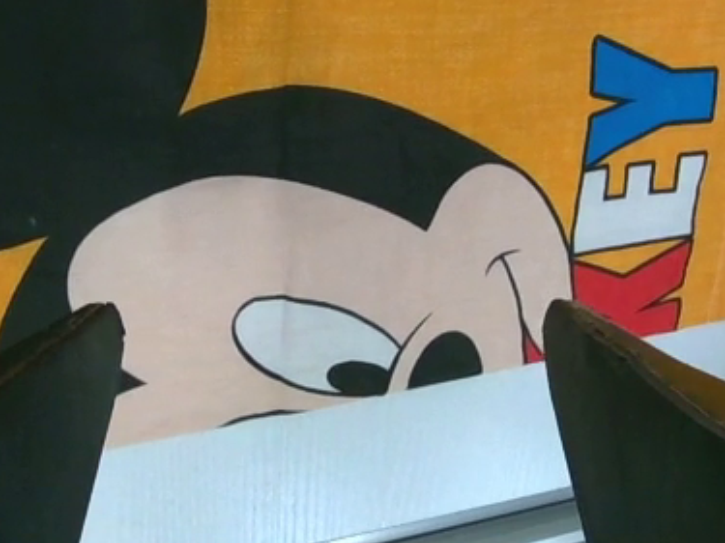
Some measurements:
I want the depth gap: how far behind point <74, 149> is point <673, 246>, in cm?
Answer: 13.5 centimetres.
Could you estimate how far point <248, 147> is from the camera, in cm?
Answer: 26.6 centimetres.
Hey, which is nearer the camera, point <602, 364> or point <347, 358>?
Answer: Point <602, 364>.
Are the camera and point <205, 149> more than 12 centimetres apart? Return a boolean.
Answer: True
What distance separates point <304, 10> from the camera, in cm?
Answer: 25.6 centimetres.
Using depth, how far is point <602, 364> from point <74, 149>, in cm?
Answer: 18.8 centimetres.
